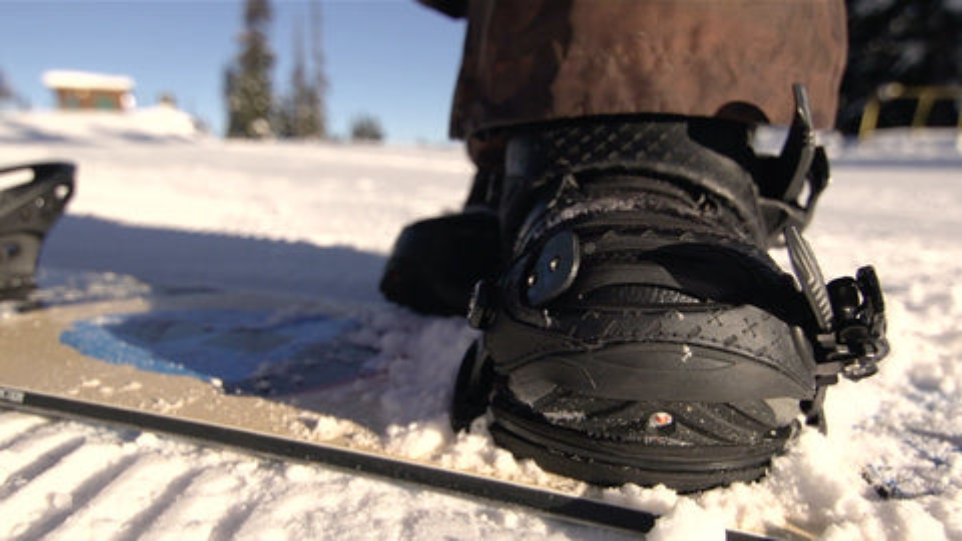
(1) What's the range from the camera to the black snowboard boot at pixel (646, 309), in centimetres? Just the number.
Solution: 33.8
